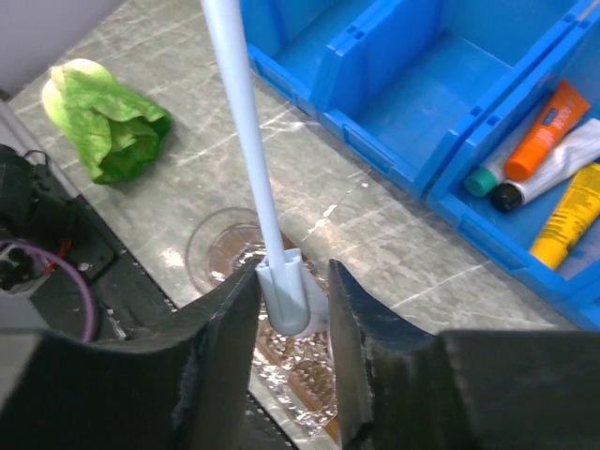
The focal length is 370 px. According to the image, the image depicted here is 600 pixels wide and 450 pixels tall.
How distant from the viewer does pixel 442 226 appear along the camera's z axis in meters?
0.412

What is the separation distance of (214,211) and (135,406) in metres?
0.425

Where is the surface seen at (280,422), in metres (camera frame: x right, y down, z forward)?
(-0.027, 0.204, 0.374)

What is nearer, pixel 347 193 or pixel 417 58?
pixel 347 193

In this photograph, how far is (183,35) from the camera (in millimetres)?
560

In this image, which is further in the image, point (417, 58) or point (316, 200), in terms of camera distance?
point (417, 58)

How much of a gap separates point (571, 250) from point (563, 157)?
10.1cm

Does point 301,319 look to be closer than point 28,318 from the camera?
Yes

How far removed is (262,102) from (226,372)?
1.527 feet

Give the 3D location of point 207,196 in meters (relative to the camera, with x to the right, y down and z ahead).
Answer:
(-0.126, -0.034, 0.466)

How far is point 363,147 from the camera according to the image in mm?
410

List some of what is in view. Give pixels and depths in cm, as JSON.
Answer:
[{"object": "toothpaste", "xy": [567, 159], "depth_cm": 39.1}, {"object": "blue bin", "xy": [356, 66], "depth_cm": 39.6}]

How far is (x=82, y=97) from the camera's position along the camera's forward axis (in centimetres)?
42.1

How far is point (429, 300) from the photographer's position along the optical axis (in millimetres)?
390

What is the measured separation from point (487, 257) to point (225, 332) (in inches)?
15.02

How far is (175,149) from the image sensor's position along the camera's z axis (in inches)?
19.52

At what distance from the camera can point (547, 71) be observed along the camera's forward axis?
1.103 ft

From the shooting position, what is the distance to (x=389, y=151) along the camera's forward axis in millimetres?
388
